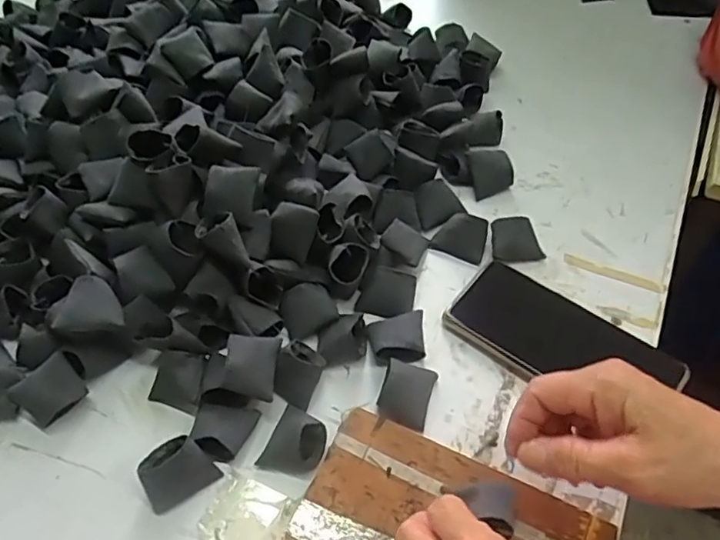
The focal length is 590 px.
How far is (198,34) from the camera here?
537 millimetres

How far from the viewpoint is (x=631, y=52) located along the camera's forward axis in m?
0.68

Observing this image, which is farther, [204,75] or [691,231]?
[691,231]

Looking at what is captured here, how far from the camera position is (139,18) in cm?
54.9

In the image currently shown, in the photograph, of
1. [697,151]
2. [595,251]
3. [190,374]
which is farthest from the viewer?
[697,151]

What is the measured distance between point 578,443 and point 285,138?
324mm

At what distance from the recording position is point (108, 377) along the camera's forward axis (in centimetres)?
43.0

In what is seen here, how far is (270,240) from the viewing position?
1.477 ft

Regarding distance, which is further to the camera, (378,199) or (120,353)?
(378,199)

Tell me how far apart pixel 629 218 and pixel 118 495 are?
460 mm

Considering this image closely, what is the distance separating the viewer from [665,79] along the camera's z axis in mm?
643

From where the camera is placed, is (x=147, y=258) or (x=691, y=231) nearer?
(x=147, y=258)

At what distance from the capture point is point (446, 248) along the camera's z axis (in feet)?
1.61

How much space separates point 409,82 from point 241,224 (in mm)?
251

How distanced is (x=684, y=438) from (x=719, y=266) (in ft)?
1.39

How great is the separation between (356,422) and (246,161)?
0.726 feet

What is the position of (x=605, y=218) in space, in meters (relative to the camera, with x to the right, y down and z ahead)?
(0.218, -0.045, 0.521)

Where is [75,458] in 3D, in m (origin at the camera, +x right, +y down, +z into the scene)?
(-0.191, 0.127, 0.396)

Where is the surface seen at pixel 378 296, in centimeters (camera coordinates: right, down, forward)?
(1.4, 2.1, 46.0)

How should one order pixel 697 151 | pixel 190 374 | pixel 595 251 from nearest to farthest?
pixel 190 374 → pixel 595 251 → pixel 697 151

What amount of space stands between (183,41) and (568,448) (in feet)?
1.49

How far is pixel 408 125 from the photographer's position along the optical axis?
1.796 ft

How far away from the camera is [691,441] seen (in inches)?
10.38
